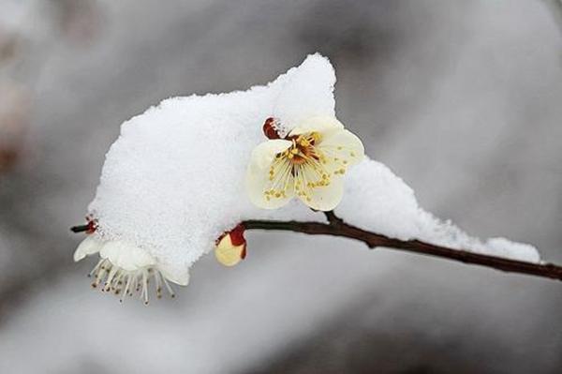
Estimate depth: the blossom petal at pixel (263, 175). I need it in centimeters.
About 25.6cm.
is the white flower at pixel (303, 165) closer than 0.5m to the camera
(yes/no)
Yes.
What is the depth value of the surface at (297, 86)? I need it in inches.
About 10.1in.
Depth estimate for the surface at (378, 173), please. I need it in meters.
About 0.294m.
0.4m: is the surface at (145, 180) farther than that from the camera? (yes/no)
No.
